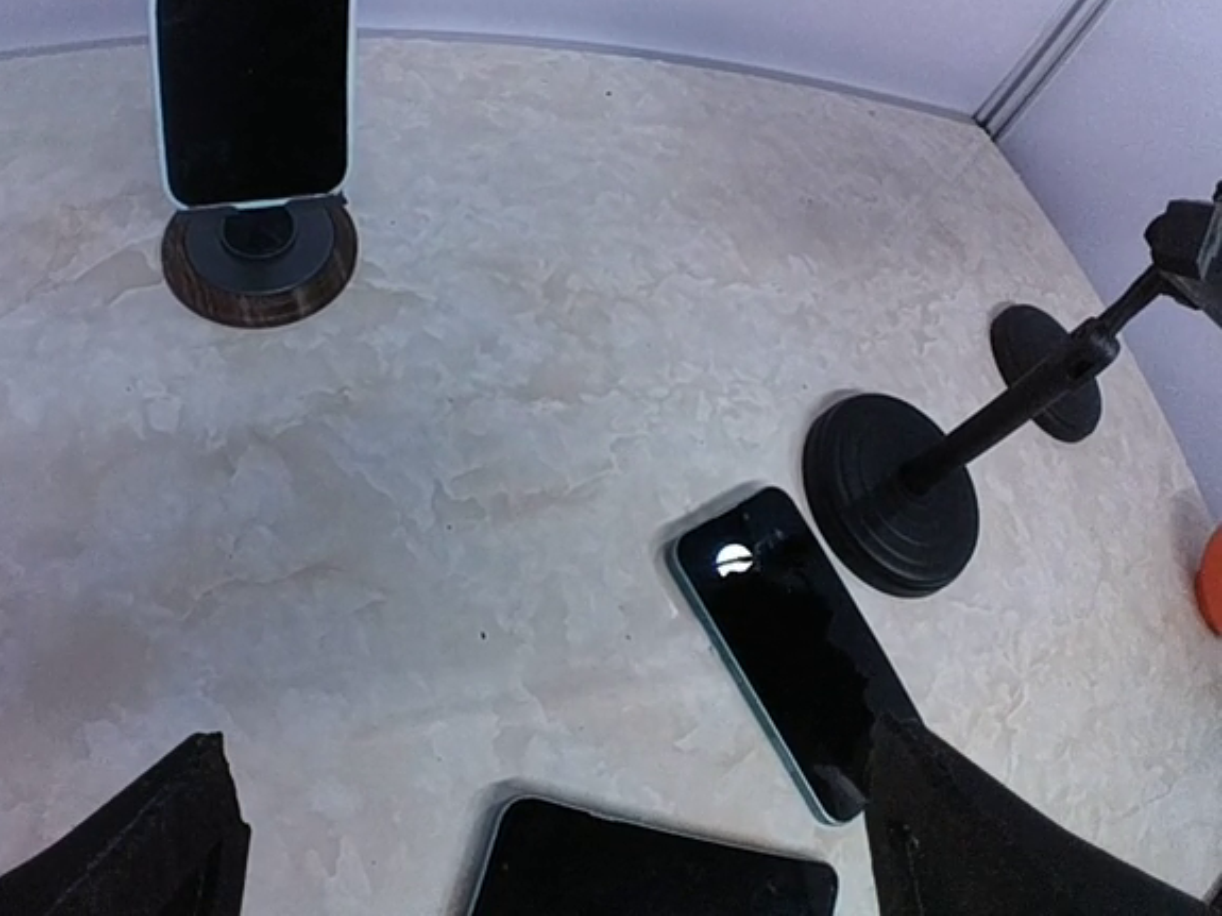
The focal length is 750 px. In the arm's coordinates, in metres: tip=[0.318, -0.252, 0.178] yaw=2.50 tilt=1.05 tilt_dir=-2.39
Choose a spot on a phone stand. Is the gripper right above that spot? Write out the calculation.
Phone stand: pixel (889, 481)
Where the gripper would land: (407, 810)
Offset right in the image ≈ 0.229 m
Offset up in the image ≈ 0.149 m
Image right, in the arm's axes = (cos(yaw), sin(yaw)) = (cos(2.50), sin(2.50)) = (-0.801, 0.598)
Image up, in the arm's axes = (-sin(yaw), cos(yaw)) = (-0.598, -0.801)
Move = offset right * image right + offset up * image up = 0.229 * (-0.801, 0.598) + 0.149 * (-0.598, -0.801) = (-0.273, 0.018) m
Target = tip + move = (0.318, -0.252) + (-0.273, 0.018) = (0.045, -0.234) m
Length of the move = sqrt((-0.273)^2 + 0.018^2) = 0.274 m
Lined up (within 0.02 m)? 0.274 >= 0.02, so no
